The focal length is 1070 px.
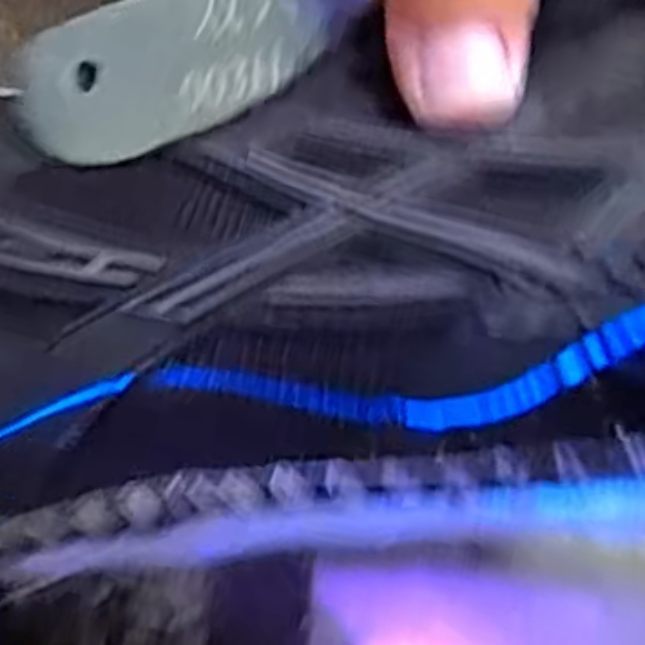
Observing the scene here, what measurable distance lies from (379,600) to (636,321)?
0.192 meters

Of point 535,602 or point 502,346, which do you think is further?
point 535,602

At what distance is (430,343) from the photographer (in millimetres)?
153

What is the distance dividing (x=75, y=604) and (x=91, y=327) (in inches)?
10.68

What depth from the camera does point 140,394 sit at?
6.60 inches

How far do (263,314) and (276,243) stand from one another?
1.2 cm

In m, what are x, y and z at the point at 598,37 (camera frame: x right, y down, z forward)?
(0.047, -0.049, 0.179)

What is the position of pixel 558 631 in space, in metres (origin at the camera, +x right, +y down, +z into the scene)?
(0.068, 0.088, 0.313)

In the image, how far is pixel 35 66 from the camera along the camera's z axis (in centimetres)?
22.4

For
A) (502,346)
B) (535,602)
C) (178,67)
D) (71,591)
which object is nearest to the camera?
(502,346)

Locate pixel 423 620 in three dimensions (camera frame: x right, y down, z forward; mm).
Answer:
(29, 85, 313)

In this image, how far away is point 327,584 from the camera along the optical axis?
1.021 ft

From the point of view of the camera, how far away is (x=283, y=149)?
18.1 centimetres

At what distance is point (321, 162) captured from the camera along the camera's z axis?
0.579ft

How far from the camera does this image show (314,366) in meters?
0.160

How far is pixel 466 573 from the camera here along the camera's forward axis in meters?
0.318

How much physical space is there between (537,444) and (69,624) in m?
0.306

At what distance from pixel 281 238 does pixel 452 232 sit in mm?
28

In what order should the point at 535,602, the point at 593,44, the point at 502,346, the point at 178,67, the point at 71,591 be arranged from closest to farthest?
the point at 502,346 < the point at 593,44 < the point at 178,67 < the point at 535,602 < the point at 71,591

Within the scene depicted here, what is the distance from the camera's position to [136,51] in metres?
0.217

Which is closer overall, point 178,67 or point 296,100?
point 296,100

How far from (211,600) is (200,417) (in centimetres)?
30.9

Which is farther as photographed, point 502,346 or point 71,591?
point 71,591
